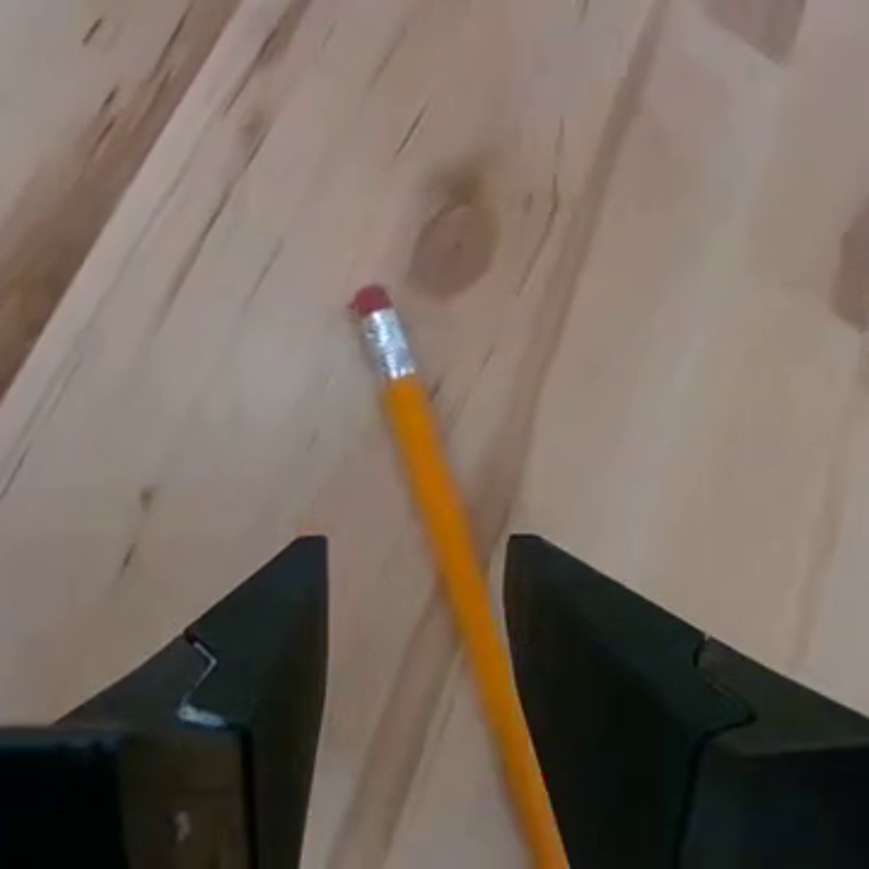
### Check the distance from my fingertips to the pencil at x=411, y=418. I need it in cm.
5.4

